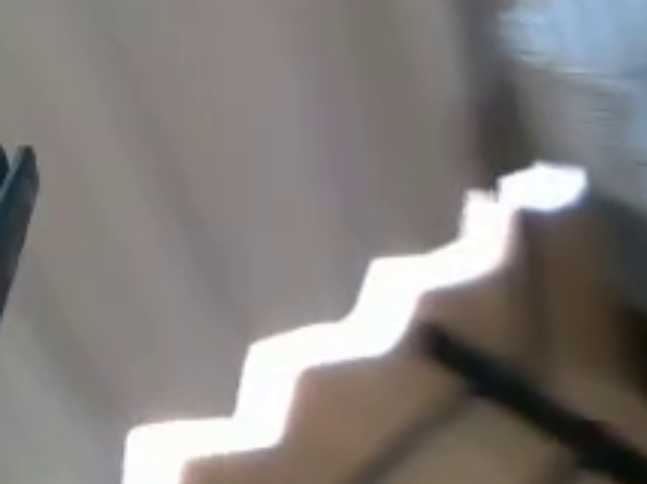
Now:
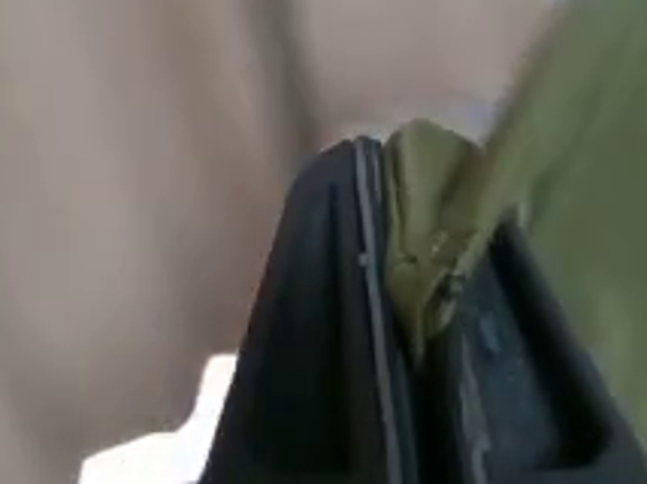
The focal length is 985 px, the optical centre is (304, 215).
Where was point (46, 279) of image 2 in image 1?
[232, 148]
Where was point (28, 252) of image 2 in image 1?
[217, 118]
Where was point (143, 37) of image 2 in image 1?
out of view
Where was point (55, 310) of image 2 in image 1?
[238, 180]
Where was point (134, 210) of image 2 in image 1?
[315, 89]
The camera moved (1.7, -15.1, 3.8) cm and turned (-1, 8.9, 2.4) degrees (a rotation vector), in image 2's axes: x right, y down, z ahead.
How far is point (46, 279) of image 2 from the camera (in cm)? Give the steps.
Same point in image 1: (232, 148)
Lens distortion: small
With the camera's turn undone = (232, 148) rotated by (1, -8.9, -2.4) degrees = (72, 135)
Shift in y = 135 − 279 = -144 px
Pixels from centre = 135 − 215 = -80 px
Depth = (focal length × move down − pixels from centre × move ahead) ÷ shift = (985 × (-15.1) − (-80) × 3.8) ÷ (-144) = (-14873.5 − (-304)) ÷ (-144) = -14569.5 ÷ (-144) = 101.2 cm
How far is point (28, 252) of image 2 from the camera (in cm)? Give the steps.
Same point in image 1: (217, 118)
Lens distortion: small
With the camera's turn undone = (217, 118) rotated by (1, -8.9, -2.4) degrees = (55, 105)
Shift in y = 105 − 252 = -147 px
Pixels from centre = 105 − 215 = -110 px
Depth = (focal length × move down − pixels from centre × move ahead) ÷ shift = (985 × (-15.1) − (-110) × 3.8) ÷ (-147) = (-14873.5 − (-418)) ÷ (-147) = -14455.5 ÷ (-147) = 98.3 cm
